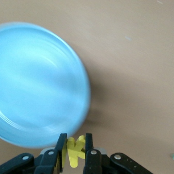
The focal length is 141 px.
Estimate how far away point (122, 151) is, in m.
0.258
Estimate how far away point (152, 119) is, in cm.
24.0
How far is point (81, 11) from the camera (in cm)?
21.1
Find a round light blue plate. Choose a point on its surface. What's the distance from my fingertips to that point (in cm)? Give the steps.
Where the fingertips would meet: at (75, 141), depth ≈ 16.4 cm
Round light blue plate: at (22, 83), depth ≈ 23.5 cm
Ahead = object depth - fingertip depth = 23.5 - 16.4 = 7.1 cm
Right of the fingertips ≈ -9.5 cm
Down from the fingertips ≈ -7.1 cm
Straight-line distance = √(ahead² + right² + down²) = √(7.1² + (-9.5)² + (-7.1)²) = 13.8 cm
